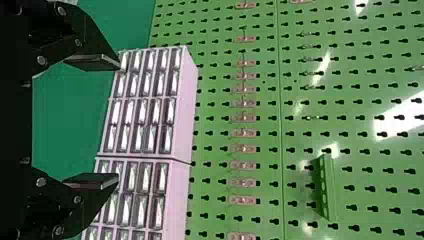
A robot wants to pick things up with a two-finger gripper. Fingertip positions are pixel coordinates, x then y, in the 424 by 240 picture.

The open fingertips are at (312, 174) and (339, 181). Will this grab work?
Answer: Yes

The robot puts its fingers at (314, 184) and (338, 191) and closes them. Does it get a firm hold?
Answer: Yes

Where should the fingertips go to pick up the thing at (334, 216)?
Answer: [[313, 186], [338, 188]]

